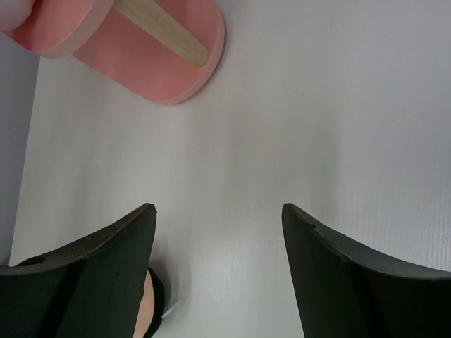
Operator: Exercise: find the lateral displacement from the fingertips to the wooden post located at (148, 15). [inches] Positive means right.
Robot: -3.0
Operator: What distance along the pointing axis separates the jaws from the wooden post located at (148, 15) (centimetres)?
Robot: 22.8
